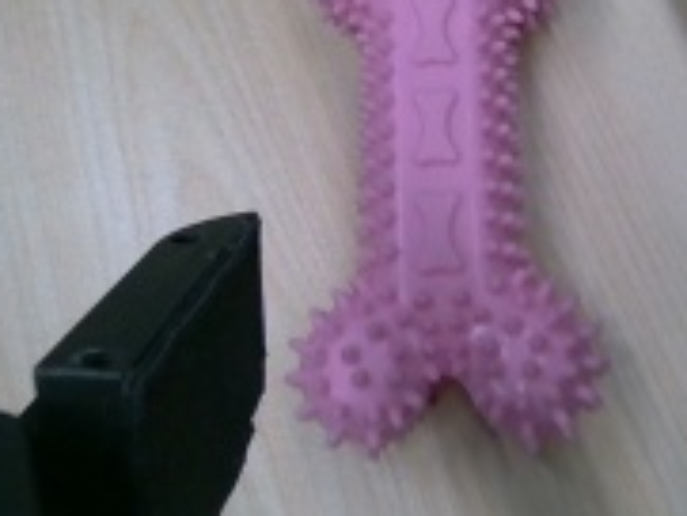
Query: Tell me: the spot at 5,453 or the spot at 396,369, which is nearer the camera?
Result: spot at 5,453
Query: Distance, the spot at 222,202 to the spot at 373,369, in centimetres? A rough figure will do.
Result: 6
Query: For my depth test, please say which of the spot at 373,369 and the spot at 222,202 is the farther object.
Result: spot at 222,202
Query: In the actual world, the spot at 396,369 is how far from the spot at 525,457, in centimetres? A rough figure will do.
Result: 4
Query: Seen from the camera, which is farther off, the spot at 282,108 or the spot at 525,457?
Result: spot at 282,108
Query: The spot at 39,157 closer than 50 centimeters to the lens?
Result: Yes
